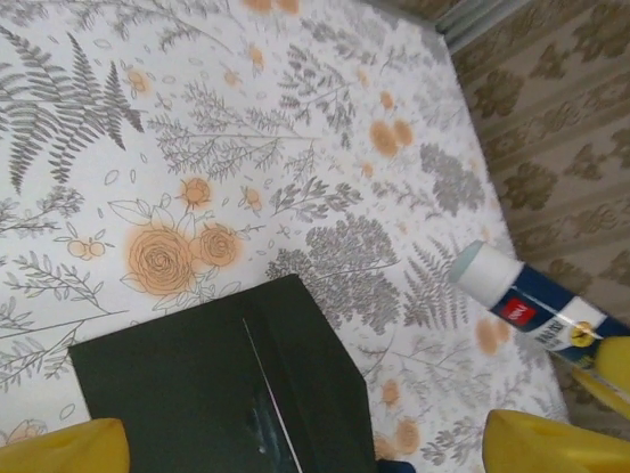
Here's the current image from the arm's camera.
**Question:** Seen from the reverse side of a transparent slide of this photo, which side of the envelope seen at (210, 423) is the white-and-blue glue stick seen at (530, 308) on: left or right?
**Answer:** left

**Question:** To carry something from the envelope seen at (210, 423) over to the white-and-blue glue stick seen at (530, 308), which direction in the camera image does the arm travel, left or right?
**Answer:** right

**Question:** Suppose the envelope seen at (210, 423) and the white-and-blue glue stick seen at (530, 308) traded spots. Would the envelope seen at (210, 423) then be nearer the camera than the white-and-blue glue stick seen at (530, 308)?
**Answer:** yes

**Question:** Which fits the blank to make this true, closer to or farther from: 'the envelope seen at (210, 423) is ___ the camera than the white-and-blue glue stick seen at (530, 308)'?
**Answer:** farther from

